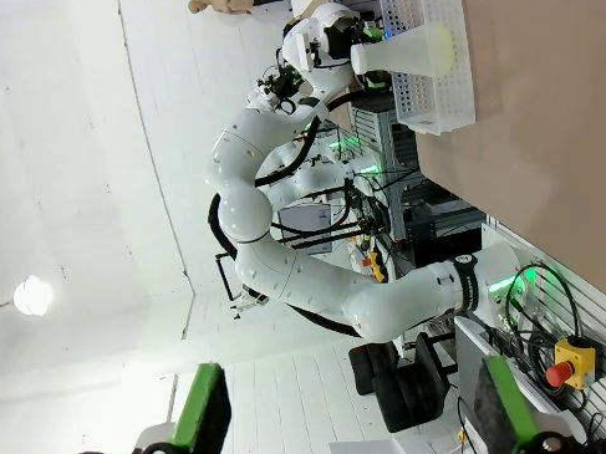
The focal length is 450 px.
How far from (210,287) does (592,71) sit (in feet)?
16.06

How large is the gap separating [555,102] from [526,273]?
1.580 ft

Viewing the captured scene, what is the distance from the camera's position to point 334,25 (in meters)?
0.81

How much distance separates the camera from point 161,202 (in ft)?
15.12

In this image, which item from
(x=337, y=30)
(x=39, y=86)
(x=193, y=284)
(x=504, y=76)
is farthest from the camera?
(x=193, y=284)

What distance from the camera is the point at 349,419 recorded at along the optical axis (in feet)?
10.02

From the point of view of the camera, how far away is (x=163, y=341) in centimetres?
426.6

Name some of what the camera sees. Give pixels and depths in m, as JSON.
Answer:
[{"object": "flask", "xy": [417, 50], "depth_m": 0.675}]

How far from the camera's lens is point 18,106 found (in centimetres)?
396.9

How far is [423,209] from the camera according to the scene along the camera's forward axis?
2293 mm

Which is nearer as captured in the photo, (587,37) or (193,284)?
(587,37)

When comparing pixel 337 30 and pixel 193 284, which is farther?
pixel 193 284

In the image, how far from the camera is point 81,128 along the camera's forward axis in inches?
165.28

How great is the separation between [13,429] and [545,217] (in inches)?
174.08

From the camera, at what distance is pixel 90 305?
479.5 cm

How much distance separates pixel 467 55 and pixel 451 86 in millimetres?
62

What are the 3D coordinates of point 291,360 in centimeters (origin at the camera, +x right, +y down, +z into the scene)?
(-10.4, 114.2, 376.4)

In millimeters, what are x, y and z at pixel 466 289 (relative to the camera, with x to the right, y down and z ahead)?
(339, 128, 892)
